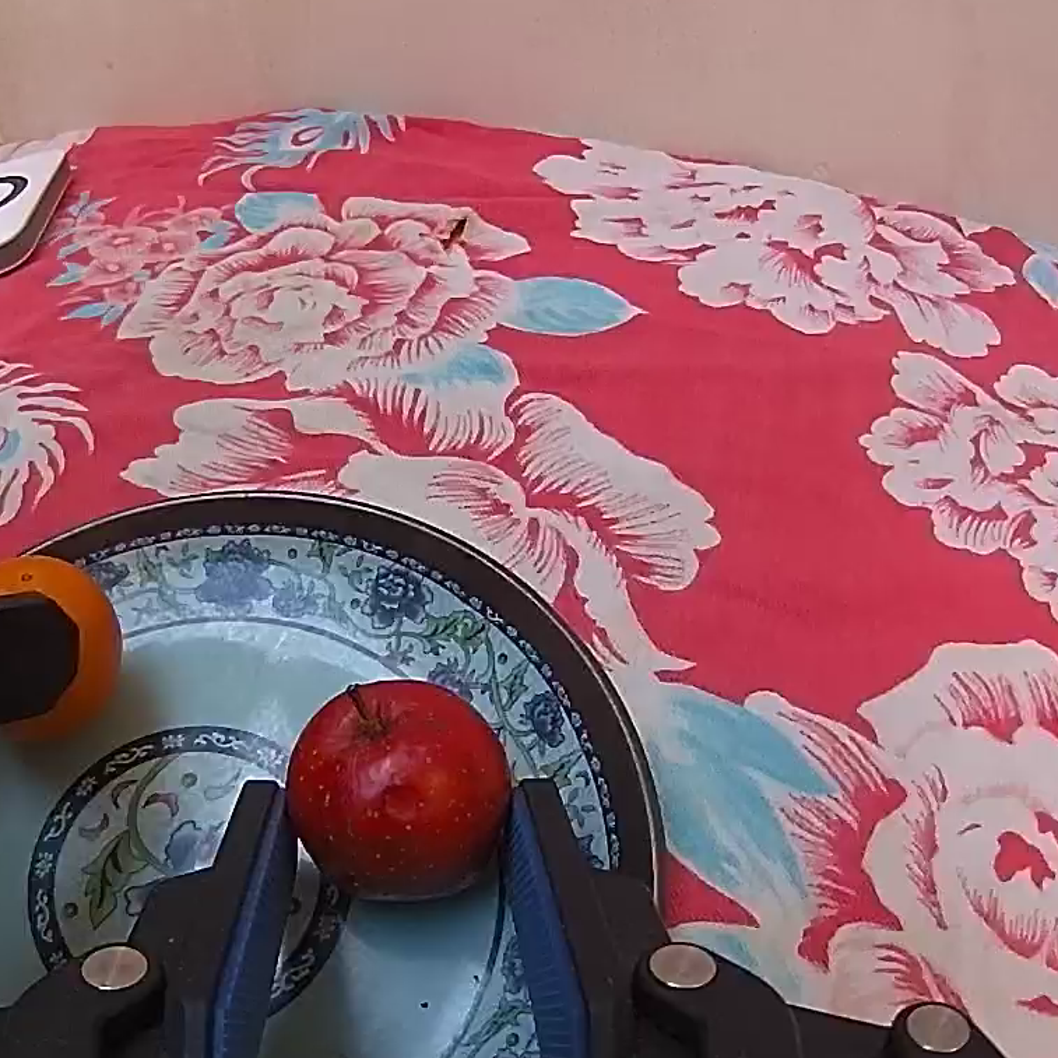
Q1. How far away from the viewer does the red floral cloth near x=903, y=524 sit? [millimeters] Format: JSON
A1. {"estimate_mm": 173}

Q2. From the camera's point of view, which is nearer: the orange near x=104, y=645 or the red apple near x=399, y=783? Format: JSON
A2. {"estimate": "red apple"}

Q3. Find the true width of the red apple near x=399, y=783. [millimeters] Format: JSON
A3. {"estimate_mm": 30}

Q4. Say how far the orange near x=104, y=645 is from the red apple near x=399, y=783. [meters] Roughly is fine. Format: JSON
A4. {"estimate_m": 0.06}

